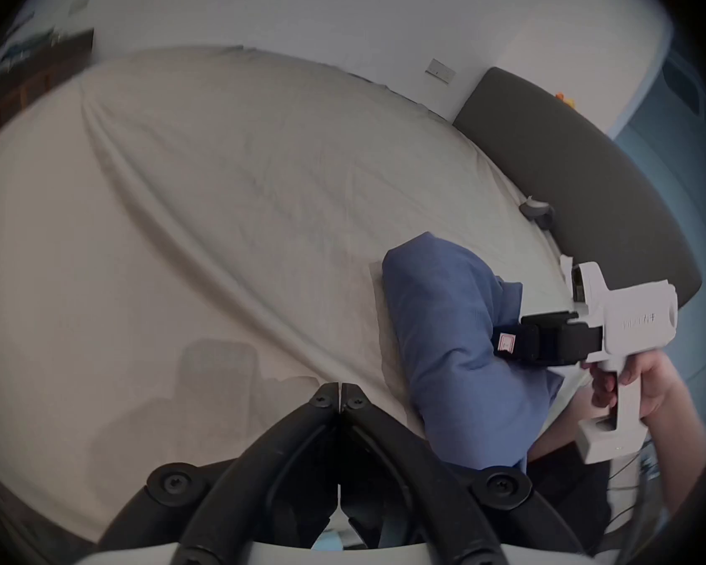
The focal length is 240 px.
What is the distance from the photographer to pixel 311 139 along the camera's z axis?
0.976ft

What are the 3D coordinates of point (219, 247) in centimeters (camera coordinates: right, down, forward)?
(-9.8, -2.6, 15.6)

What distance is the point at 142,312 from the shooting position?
109mm

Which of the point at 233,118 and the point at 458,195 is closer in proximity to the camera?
the point at 233,118

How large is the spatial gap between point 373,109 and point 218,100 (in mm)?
426

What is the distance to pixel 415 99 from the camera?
3.563 ft

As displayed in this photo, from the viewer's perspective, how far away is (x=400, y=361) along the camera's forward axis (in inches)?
6.97

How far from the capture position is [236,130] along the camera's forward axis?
24.5cm

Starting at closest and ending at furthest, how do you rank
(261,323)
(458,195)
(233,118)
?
(261,323)
(233,118)
(458,195)

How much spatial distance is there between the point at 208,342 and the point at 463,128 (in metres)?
1.56

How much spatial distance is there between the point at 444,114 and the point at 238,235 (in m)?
1.56

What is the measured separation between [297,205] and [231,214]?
0.06 m

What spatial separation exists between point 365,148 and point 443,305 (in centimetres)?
30.6

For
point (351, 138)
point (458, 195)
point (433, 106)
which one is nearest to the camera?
point (351, 138)

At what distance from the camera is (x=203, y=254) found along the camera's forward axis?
146 mm

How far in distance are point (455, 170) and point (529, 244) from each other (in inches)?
10.25

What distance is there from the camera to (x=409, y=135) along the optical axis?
51.1 centimetres

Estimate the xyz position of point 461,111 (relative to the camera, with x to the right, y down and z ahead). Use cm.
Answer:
(67.7, -104.3, 112.0)

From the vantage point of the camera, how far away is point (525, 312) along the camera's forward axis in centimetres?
30.1

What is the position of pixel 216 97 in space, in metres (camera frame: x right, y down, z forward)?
(-0.233, -0.326, 0.286)

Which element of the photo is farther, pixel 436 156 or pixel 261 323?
pixel 436 156

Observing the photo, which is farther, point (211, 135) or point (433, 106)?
point (433, 106)

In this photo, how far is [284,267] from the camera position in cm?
17.1
